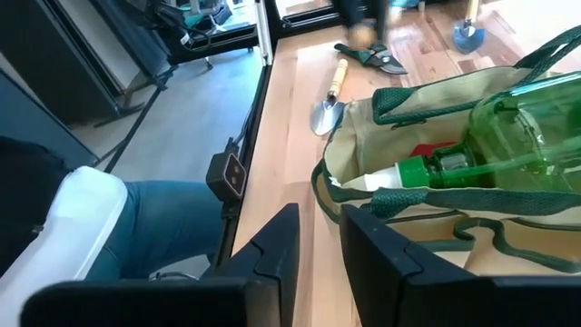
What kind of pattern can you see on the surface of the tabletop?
Wood grain
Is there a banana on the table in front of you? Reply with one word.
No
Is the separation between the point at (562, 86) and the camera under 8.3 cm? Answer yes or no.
No.
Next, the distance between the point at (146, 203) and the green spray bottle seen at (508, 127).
Approx. 60.1 cm.
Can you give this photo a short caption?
A robot's gripper reaches over a wooden table toward a canvas bag holding a green bottle, with small garden trowels nearby.
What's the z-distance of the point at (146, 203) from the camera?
Approx. 58.3 cm.
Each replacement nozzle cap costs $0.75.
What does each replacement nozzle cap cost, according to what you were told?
$0.75
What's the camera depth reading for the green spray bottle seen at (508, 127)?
Approx. 16.1 cm.
